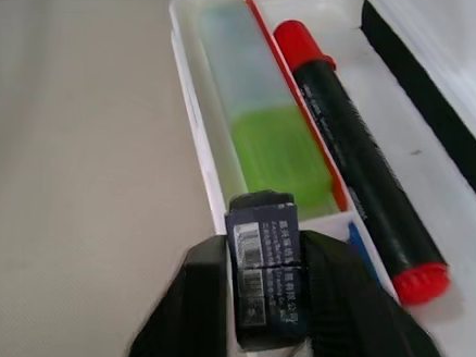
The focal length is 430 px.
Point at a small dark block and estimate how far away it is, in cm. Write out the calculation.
Pixel: (267, 282)
Edge pixels: (259, 191), (275, 348)
Size in the image = sqrt((275 - 259)^2 + (348 - 191)^2) = 158 px
Physical size: about 3.4 cm
Distance from the camera = focal length * physical size / size in the image = 430 * 3.4 / 158 = 9.3 cm
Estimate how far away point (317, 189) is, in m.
0.136
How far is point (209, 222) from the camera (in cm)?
16.1
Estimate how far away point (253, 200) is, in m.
0.096
